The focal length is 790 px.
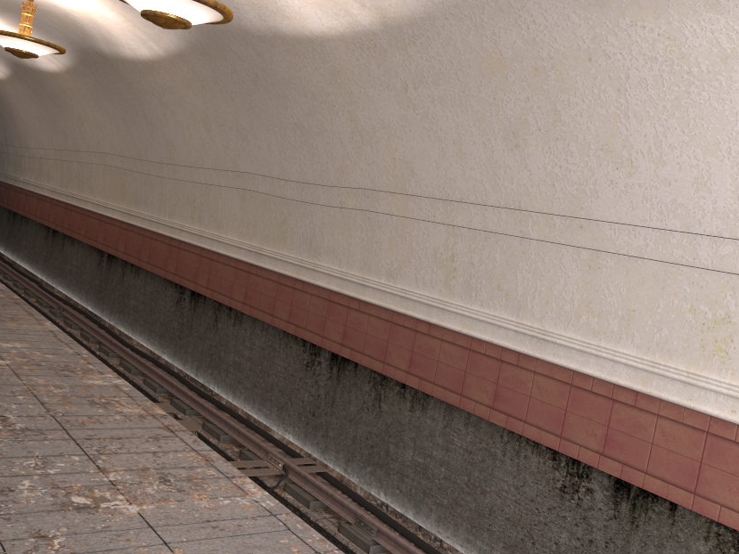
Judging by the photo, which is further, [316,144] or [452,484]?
[316,144]

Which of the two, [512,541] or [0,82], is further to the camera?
[0,82]

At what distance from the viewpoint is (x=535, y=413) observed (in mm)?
6595

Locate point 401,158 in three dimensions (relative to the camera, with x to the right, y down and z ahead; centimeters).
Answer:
(32, -119, 785)

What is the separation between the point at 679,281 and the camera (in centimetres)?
556

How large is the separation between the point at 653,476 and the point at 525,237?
219 centimetres

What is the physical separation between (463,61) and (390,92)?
3.88 feet

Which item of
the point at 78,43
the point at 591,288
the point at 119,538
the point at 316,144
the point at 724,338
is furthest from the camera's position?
the point at 78,43

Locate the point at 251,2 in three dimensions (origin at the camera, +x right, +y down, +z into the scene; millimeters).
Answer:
(-1171, -2741, 7877)

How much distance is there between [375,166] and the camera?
8.26 meters

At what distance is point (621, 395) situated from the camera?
5945 mm

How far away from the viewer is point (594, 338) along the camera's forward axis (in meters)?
6.18

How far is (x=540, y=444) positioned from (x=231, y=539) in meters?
3.16

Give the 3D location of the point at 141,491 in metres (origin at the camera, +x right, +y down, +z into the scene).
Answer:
(-1.37, 1.29, 4.82)

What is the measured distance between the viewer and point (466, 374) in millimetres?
7285

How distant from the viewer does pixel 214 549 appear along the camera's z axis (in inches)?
166

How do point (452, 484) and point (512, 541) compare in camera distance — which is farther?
point (452, 484)

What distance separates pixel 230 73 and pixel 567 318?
216 inches

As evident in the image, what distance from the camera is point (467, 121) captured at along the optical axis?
683 centimetres

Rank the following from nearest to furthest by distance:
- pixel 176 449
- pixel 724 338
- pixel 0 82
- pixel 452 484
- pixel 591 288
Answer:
pixel 724 338, pixel 176 449, pixel 591 288, pixel 452 484, pixel 0 82

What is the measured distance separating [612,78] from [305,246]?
16.6 feet

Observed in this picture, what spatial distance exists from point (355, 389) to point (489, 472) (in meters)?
2.17

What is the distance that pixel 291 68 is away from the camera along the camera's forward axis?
8548 mm
